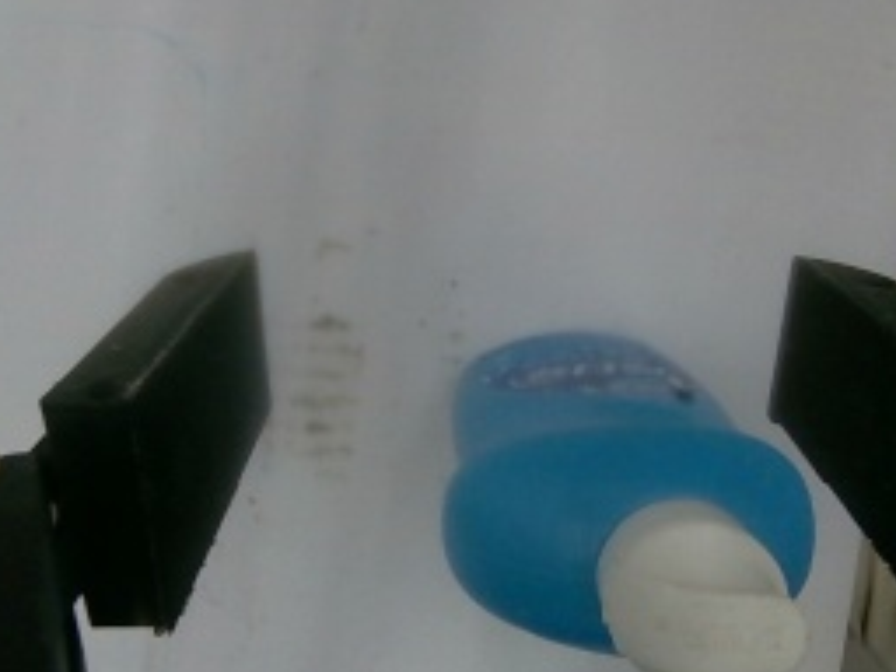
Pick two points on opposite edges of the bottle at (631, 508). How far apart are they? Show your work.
Actual size ~ 8.0 cm
Edge pixels: (449, 488), (814, 530)
Size in the image = sqrt((814 - 449)**2 + (530 - 488)**2) = 367 px
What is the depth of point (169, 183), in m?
0.33
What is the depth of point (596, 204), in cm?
32.0
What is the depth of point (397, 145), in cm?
32.2
